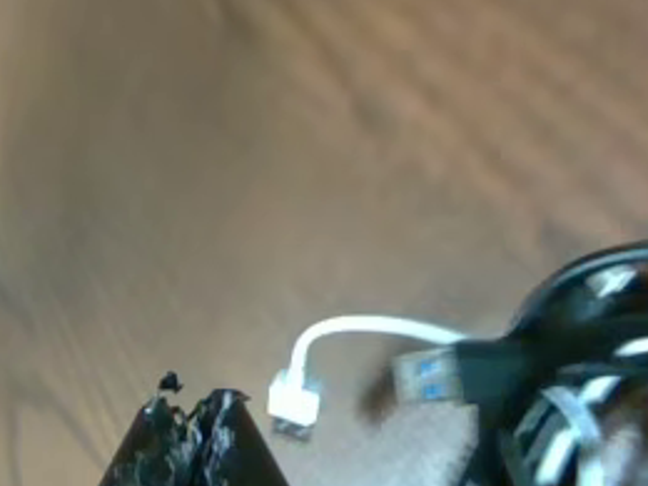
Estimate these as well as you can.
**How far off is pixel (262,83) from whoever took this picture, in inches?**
12.5 inches

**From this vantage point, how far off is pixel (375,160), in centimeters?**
27.9 centimeters

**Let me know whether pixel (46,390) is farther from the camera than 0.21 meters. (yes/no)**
Yes

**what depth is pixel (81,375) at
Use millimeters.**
365 millimeters

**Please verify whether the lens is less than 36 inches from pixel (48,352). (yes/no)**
Yes

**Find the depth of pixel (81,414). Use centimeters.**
36.0 centimeters

